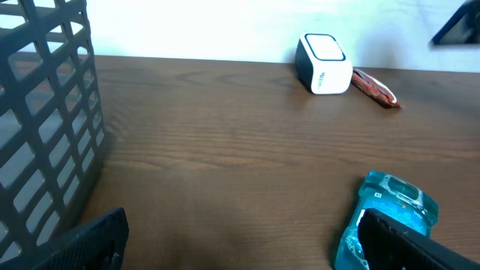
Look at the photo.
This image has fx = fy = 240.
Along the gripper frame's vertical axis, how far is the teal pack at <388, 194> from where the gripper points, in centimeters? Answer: Down 9.4 cm
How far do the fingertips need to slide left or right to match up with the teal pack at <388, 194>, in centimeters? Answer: Right 15.4 cm
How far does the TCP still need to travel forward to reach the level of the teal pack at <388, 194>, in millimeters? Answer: 129 mm
